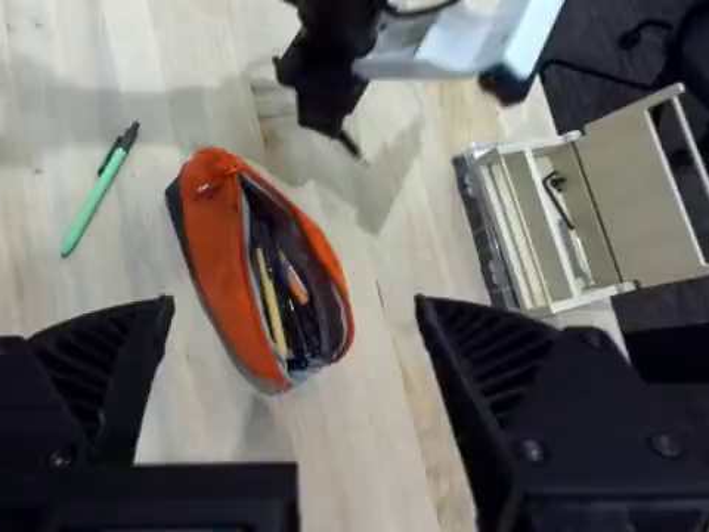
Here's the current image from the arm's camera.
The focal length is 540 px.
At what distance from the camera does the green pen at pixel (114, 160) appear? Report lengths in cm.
It's 51.4 cm away.
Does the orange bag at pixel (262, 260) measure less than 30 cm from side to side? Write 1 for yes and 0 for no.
1
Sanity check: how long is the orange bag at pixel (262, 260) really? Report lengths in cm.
Maybe 22.1 cm.
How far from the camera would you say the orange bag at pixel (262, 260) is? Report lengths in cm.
50.1 cm from the camera.
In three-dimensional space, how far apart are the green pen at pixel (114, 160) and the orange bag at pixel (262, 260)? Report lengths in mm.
I get 171 mm.
